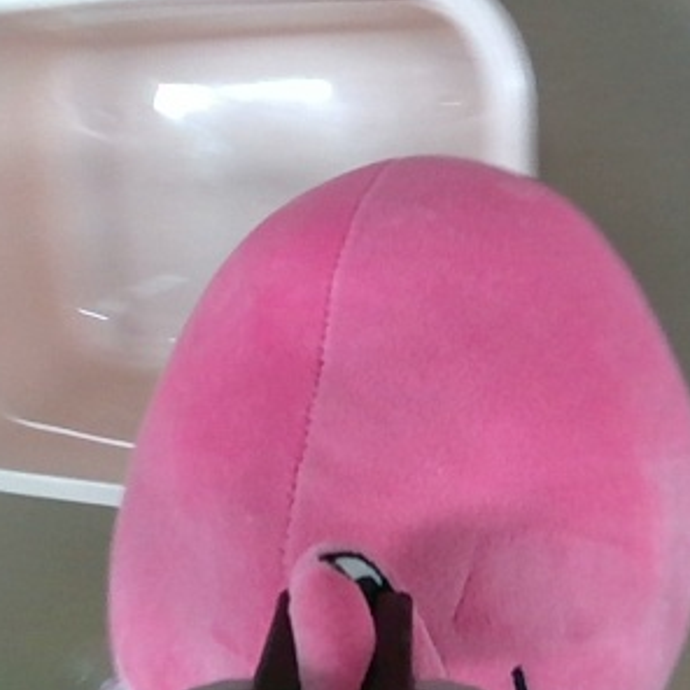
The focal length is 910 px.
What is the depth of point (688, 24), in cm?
43.3
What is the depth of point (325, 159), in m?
0.498
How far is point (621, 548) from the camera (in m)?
0.188
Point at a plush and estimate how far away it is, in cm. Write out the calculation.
Pixel: (423, 378)
Edges: (110, 626), (676, 367)
Span in the image = sqrt((676 - 110)^2 + (626 - 367)^2) = 622 px
Real span: about 13.9 cm
Distance = focal length * real span / span in the image = 910 * 13.9 / 622 = 20.3 cm
